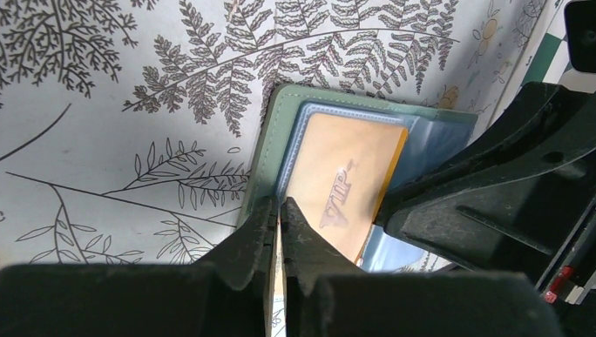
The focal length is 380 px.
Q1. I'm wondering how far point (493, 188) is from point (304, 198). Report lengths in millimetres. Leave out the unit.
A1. 85

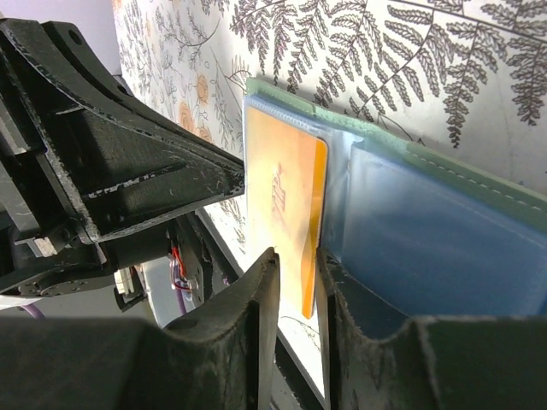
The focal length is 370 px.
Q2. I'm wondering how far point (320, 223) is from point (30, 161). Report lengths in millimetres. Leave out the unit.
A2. 134

